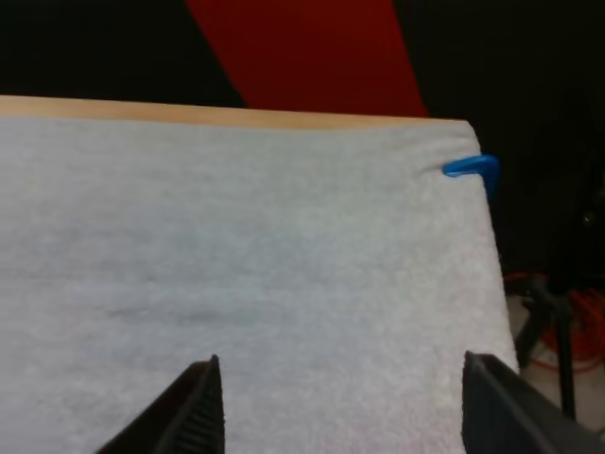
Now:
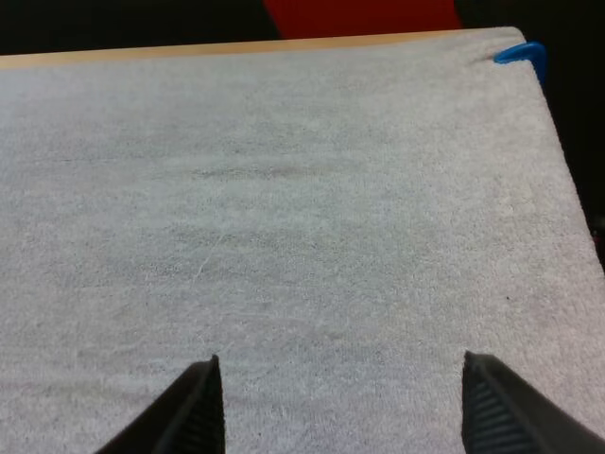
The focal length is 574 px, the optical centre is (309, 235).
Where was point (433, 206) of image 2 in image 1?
[367, 386]
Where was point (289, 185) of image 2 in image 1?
[208, 340]
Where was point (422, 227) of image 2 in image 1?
[353, 417]
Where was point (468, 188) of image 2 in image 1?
[406, 361]
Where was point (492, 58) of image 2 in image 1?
[440, 168]
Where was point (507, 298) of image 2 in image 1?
out of view
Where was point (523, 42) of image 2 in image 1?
[476, 150]
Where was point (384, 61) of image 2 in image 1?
[325, 158]
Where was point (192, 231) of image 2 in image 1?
[87, 404]
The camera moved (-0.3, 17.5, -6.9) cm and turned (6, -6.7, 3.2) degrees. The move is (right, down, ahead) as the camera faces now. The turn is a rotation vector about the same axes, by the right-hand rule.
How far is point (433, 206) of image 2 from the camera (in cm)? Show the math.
Match in image 1: (367, 386)
Lens distortion: small
With the camera's turn undone = (367, 386) rotated by (-6, 6.7, -3.2) degrees = (450, 451)
Parallax in y = 451 − 206 = 245 px
Pixels from centre = 451 − 235 = 216 px
Depth = (focal length × move down − pixels from centre × move ahead) / parallax = (574 × 17.5 − 216 × (-6.9)) / 245 = (10045 − (-1490.4)) / 245 = 11535.4 / 245 = 47.1 cm
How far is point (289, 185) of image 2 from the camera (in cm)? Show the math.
Match in image 1: (208, 340)
Lens distortion: small
With the camera's turn undone = (208, 340) rotated by (-6, 6.7, -3.2) degrees = (282, 405)
Parallax in y = 405 − 185 = 220 px
Pixels from centre = 405 − 235 = 170 px
Depth = (focal length × move down − pixels from centre × move ahead) / parallax = (574 × 17.5 − 170 × (-6.9)) / 220 = (10045 − (-1173)) / 220 = 11218 / 220 = 51.0 cm
